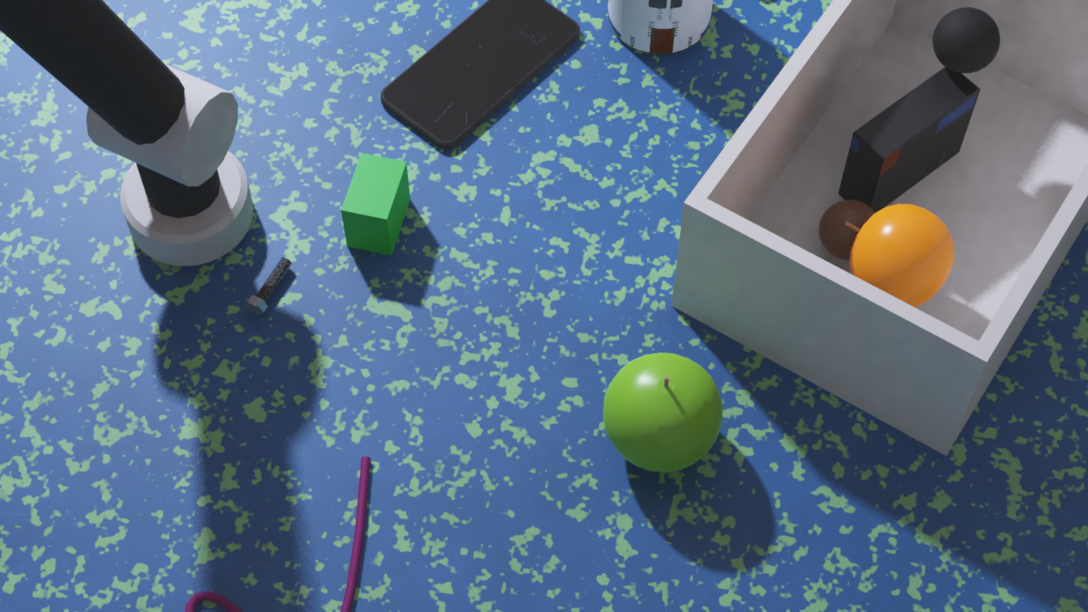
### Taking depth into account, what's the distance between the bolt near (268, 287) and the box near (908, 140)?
About 42.5 cm apart.

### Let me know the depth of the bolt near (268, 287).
Close to 119.2 cm.

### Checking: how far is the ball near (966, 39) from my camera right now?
It's about 117.0 cm away.

